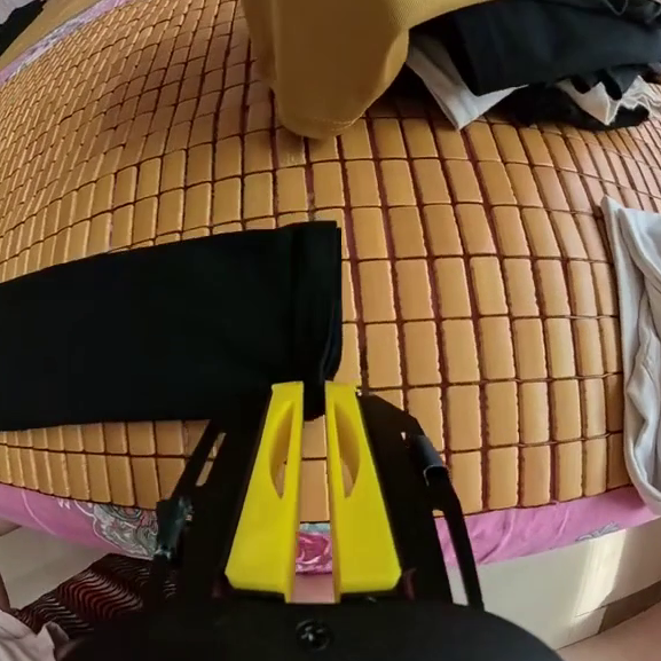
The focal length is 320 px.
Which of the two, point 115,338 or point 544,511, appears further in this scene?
point 115,338

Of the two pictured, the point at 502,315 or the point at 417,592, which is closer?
the point at 417,592

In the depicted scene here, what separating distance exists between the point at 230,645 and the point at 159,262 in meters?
0.233

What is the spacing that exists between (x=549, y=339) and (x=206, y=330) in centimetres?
22.8

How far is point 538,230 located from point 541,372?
0.103 meters

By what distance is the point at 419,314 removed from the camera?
0.656 ft

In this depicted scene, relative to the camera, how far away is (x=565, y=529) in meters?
0.167

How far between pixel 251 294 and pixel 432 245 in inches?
4.86

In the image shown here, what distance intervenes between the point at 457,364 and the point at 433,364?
1.6 cm

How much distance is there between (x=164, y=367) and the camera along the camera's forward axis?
199 millimetres

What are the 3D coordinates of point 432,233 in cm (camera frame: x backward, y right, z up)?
(-20.9, 6.9, 6.7)

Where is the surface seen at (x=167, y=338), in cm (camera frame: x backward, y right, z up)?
(-20.2, -11.1, -0.3)

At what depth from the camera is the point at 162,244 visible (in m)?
0.219

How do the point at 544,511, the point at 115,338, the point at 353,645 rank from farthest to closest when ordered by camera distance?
the point at 115,338 → the point at 544,511 → the point at 353,645

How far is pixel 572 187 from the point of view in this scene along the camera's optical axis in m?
0.209

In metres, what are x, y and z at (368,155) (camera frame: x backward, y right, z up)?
(-0.224, 0.029, 0.132)

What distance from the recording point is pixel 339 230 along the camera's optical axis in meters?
0.210

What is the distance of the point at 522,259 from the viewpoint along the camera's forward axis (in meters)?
0.199

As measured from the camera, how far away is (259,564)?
53 millimetres

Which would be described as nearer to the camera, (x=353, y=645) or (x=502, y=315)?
(x=353, y=645)

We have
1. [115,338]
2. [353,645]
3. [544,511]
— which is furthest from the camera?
[115,338]

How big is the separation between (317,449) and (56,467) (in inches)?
9.23

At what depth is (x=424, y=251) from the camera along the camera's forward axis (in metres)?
0.207
